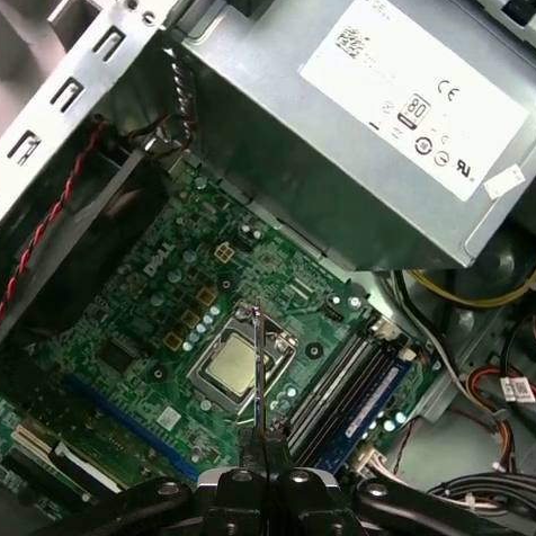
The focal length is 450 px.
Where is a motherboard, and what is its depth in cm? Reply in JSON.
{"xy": [143, 386], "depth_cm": 29.6}
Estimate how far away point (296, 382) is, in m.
0.302
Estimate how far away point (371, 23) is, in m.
0.163
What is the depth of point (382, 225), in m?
0.185
